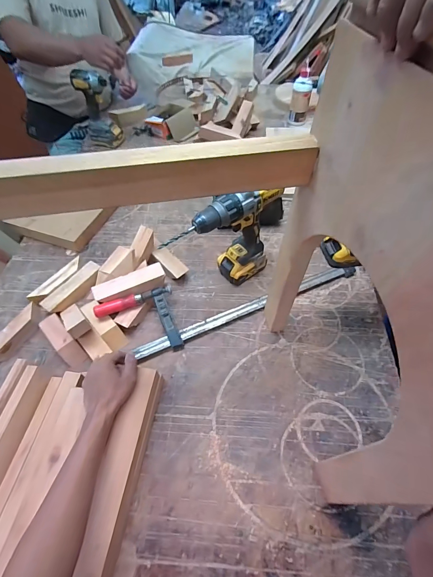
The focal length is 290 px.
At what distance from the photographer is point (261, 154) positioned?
35.0 cm

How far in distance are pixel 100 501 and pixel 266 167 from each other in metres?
0.53

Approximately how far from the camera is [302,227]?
417 mm

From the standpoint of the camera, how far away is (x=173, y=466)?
20.54 inches

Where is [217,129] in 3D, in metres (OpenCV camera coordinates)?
(0.002, -0.604, 1.114)

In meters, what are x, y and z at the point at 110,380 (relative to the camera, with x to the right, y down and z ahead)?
(-0.181, 0.158, 0.502)

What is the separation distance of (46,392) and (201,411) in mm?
297

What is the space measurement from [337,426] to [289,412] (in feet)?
0.30

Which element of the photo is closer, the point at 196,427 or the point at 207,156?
the point at 207,156

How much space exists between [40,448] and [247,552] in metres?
0.38

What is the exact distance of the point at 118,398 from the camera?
0.51 metres

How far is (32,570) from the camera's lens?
0.32 m

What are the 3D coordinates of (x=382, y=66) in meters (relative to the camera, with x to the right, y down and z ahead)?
(0.130, -0.174, 0.230)

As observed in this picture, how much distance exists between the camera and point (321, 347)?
647 mm

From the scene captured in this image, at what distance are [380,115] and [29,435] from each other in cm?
66.8

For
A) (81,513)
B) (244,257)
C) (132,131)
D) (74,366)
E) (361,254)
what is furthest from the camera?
(132,131)

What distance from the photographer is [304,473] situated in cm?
51.4

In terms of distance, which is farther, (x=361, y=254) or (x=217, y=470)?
(x=217, y=470)

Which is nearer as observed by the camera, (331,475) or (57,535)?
(57,535)

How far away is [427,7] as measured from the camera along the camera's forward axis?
0.17 meters

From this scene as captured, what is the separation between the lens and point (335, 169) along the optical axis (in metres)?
0.31

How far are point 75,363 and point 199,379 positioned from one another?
0.877 ft

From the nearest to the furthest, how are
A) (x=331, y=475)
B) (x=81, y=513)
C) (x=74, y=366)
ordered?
(x=81, y=513), (x=331, y=475), (x=74, y=366)
